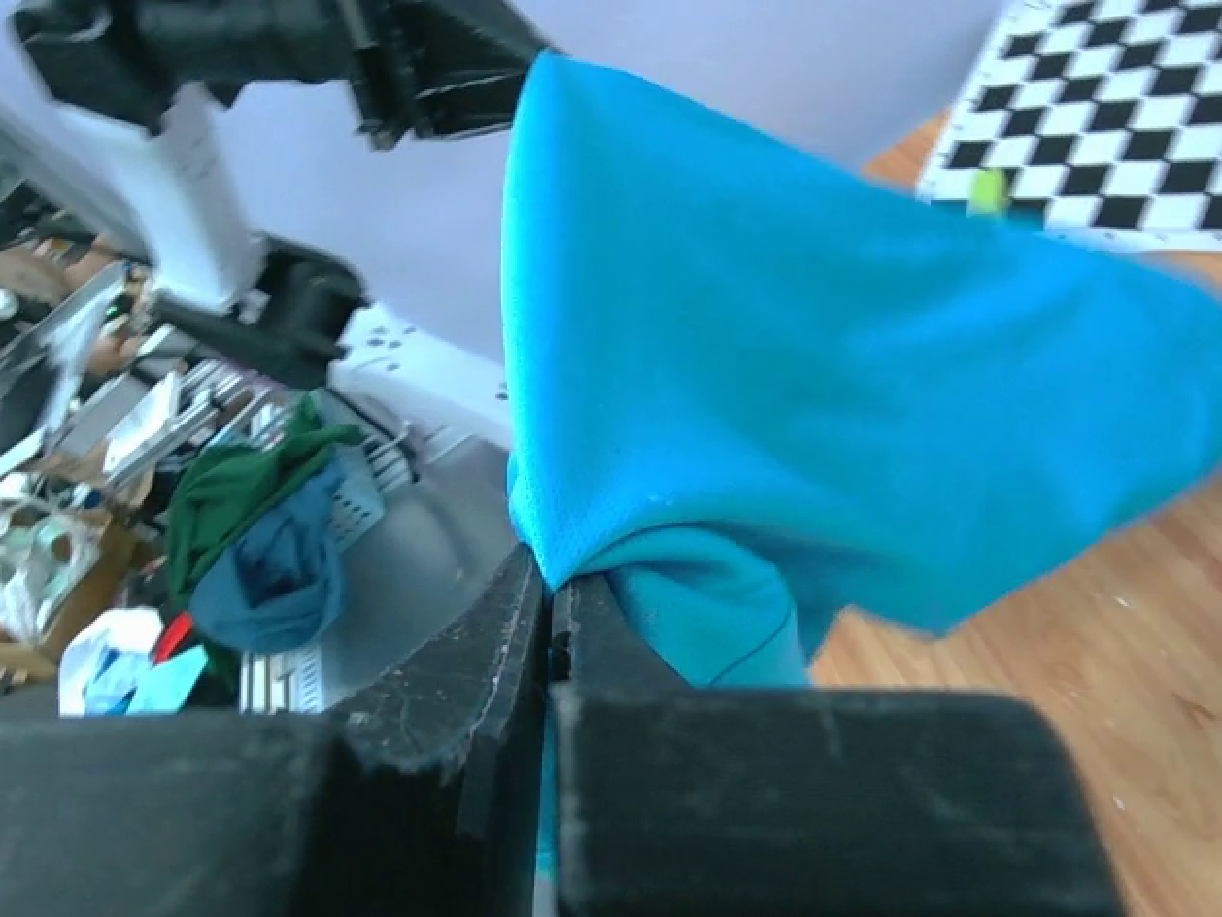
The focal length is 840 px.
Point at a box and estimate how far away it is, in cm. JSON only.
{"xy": [32, 659], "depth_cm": 145.5}
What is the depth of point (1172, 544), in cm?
53.5
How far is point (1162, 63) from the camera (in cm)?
72.8
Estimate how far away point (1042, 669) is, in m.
0.540
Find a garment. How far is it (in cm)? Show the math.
Position in the image: (237, 476)
Edges: (166, 550), (317, 413)
Apparent size = √((317 − 166)² + (550 − 413)²) = 204 px
Real size ≈ 23.8 cm
Depth = focal length × real size / apparent size = 840 × 23.8 / 204 = 98.0 cm
